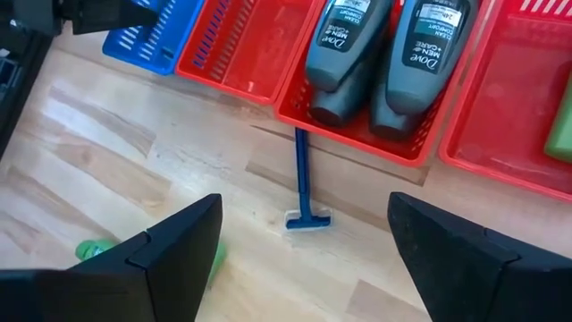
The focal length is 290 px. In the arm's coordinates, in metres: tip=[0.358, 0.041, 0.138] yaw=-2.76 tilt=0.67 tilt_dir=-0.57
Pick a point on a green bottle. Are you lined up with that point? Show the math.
Green bottle: at (559, 143)
Where the gripper would land if it went straight down: (371, 210)
Error right in the image ≈ 0.120 m
Error up in the image ≈ 0.042 m
Image right, in the arm's axes = (cos(yaw), sin(yaw)) = (cos(-2.76), sin(-2.76)) = (-0.928, -0.372)
Image up, in the arm's axes = (-sin(yaw), cos(yaw)) = (0.372, -0.928)
Move = error right × image right + error up × image up = 0.120 × (-0.928, -0.372) + 0.042 × (0.372, -0.928) = (-0.096, -0.084) m
Target = tip + move = (0.358, 0.041) + (-0.096, -0.084) = (0.262, -0.043) m
Distance to move = √((-0.096)² + (-0.084)²) = 0.128 m
Lined up (within 0.02 m)? 0.128 ≥ 0.02, so no
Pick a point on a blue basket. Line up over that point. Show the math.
Blue basket: at (146, 46)
Where the gripper would land if it went straight down: (371, 210)
Error right in the image ≈ -0.233 m
Error up in the image ≈ 0.182 m
Image right, in the arm's axes = (cos(yaw), sin(yaw)) = (cos(-2.76), sin(-2.76)) = (-0.928, -0.372)
Image up, in the arm's axes = (-sin(yaw), cos(yaw)) = (0.372, -0.928)
Move = error right × image right + error up × image up = -0.233 × (-0.928, -0.372) + 0.182 × (0.372, -0.928) = (0.284, -0.082) m
Target = tip + move = (0.358, 0.041) + (0.284, -0.082) = (0.642, -0.041) m
Distance to move = √(0.284² + (-0.082)²) = 0.296 m
Lined up before the move (within 0.02 m)? 0.296 ≥ 0.02, so no
